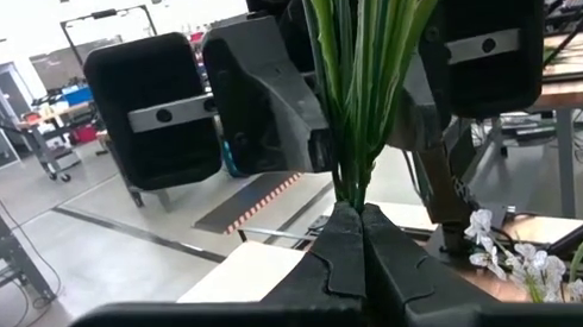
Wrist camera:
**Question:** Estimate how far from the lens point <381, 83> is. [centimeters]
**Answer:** 10.0 centimeters

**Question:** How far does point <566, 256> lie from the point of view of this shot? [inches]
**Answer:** 23.2 inches

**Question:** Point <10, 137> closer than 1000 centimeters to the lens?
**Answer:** yes

